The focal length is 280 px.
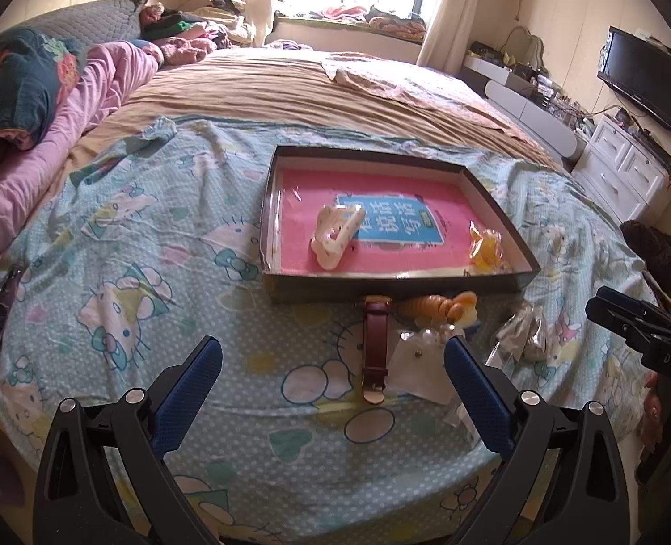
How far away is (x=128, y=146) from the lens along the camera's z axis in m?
0.360

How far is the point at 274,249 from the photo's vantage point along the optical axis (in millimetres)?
267

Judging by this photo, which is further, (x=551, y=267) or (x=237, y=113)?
(x=237, y=113)

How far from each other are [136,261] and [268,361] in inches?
6.92

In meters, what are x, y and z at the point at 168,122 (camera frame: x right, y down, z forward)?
(-0.335, -0.300, 0.416)

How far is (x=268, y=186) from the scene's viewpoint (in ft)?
0.933

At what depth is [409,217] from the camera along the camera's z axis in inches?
12.86

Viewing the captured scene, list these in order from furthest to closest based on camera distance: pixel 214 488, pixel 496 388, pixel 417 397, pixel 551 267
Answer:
pixel 551 267
pixel 417 397
pixel 214 488
pixel 496 388

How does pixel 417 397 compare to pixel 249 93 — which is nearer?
pixel 417 397

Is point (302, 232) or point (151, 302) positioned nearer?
point (151, 302)

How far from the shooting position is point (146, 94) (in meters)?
0.585

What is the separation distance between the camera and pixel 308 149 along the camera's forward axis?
350mm

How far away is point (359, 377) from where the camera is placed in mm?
198

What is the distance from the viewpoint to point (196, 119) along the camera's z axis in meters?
0.461

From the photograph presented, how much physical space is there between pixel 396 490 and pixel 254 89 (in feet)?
2.814

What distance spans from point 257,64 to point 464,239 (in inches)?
42.91

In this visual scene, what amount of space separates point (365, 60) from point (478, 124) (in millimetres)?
917

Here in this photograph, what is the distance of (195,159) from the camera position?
36.5cm

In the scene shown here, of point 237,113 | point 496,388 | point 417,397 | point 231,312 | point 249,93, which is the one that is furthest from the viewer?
point 249,93

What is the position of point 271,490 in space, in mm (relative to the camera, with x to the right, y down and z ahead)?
(-43, 149, 140)

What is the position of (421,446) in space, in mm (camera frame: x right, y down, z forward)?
(64, 130, 167)

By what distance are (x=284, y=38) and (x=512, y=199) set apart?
2.733 meters

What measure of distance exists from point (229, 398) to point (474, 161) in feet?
1.869
